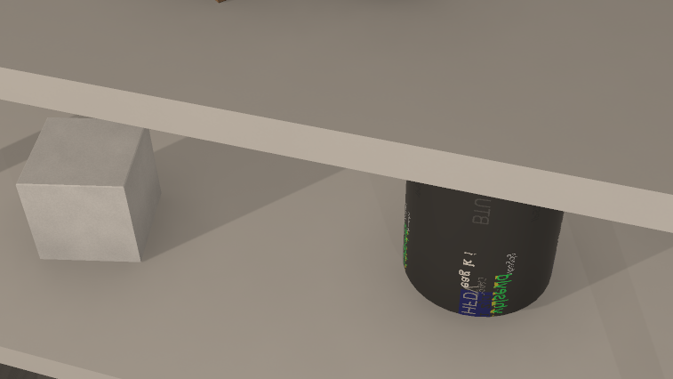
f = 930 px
Is the block located at (90, 190) farther from the camera than the spot at (549, 149)? Reply YES or NO.
Answer: YES
Is the spot at (44, 75) farther from the camera than the spot at (380, 279)? Reply YES or NO.
Answer: NO
Is the spot at (464, 56) farther from the camera than the spot at (480, 306)? Reply YES or NO.
Answer: NO
What's the distance to the spot at (104, 373) from the camera position, in centimeters?
Answer: 41.7
How far does the camera sit from the spot at (393, 309), in centimeters?
Answer: 44.1
If you stretched a string from the spot at (44, 75) straight to the spot at (549, 149), how long would it be, in centimeters?
Answer: 16.2
Determine the distance from the spot at (380, 279) to the block located at (90, 190). (Unit: centimeters)
Answer: 14.4
